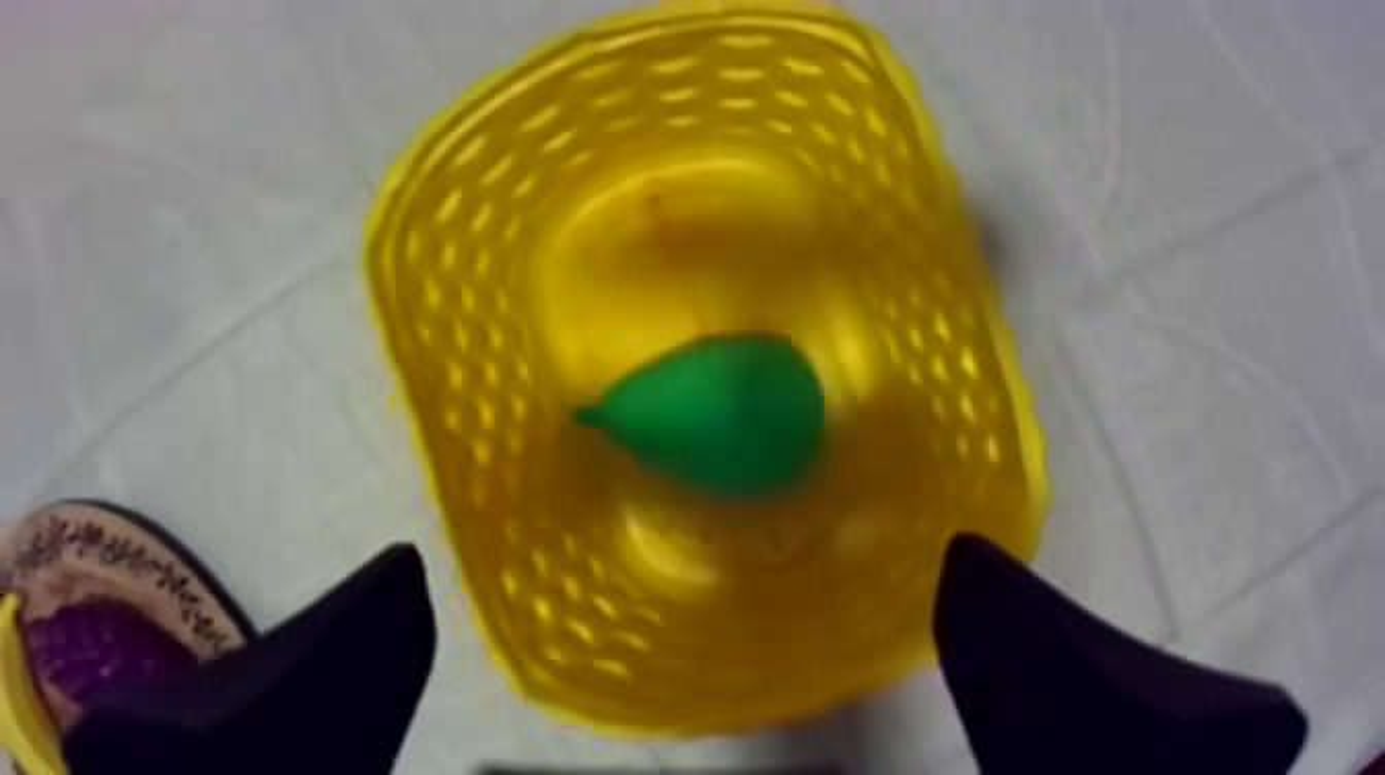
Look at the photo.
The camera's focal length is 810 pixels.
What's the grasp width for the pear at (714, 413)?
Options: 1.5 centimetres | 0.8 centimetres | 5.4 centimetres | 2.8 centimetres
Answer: 5.4 centimetres
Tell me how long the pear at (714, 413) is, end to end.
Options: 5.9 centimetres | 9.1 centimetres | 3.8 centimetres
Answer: 9.1 centimetres
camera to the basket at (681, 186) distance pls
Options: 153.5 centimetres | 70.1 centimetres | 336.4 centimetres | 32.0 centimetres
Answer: 32.0 centimetres
